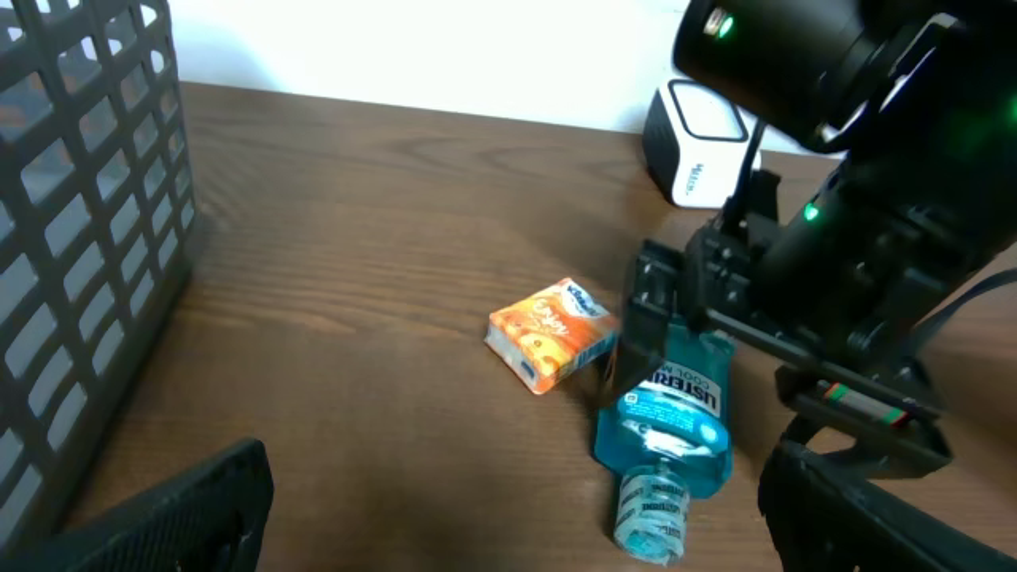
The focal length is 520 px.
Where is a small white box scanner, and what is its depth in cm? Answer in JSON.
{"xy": [693, 134], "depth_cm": 47.9}
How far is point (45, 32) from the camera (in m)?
0.176
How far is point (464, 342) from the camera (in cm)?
33.3
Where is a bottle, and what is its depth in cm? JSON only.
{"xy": [661, 445], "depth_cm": 25.7}
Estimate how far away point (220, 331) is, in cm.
30.9
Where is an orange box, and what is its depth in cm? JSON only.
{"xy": [552, 331], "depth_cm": 31.4}
